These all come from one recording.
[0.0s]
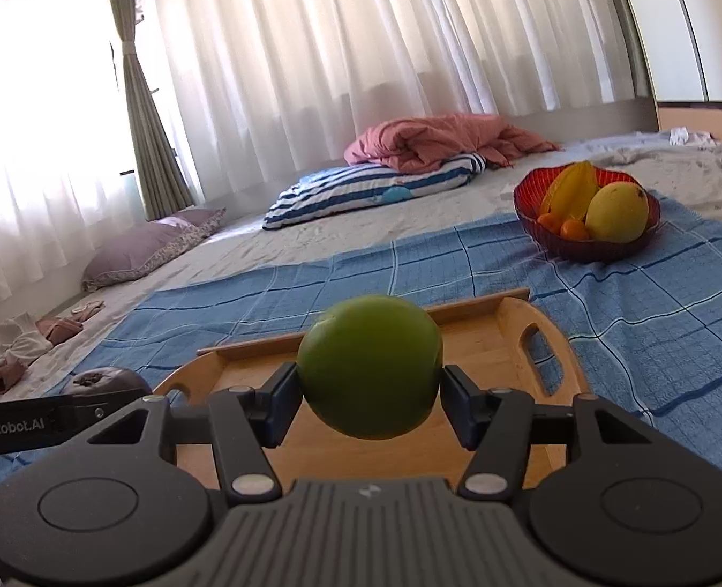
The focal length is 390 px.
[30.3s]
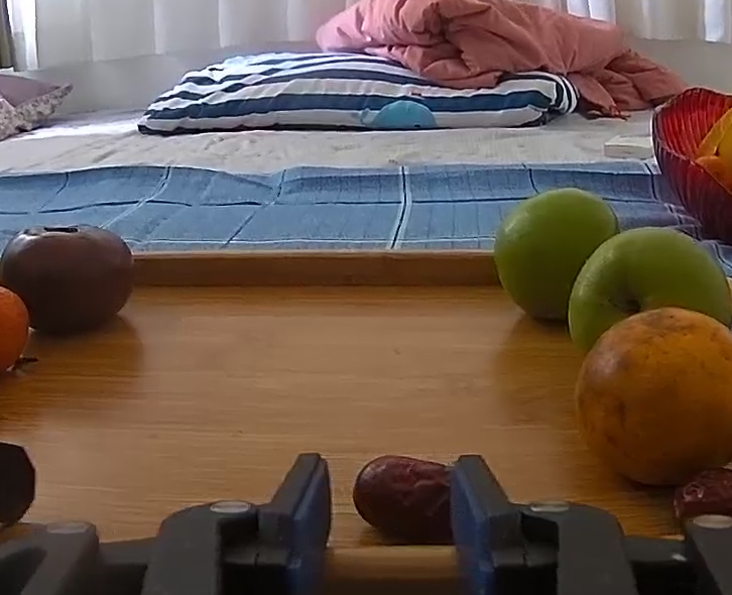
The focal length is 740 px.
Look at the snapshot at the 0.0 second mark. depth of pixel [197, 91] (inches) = 61.7
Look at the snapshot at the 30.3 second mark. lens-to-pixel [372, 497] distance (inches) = 7.2
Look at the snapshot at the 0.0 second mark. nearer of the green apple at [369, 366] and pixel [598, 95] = green apple at [369, 366]
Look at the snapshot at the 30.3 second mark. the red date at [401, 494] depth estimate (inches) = 7.1
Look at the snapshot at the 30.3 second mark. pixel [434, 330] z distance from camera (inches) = 12.6
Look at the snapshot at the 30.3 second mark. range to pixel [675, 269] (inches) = 9.2
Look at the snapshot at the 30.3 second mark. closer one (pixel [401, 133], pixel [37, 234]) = pixel [37, 234]
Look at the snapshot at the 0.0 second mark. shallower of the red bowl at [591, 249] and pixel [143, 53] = red bowl at [591, 249]
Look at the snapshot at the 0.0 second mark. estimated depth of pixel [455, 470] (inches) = 8.8
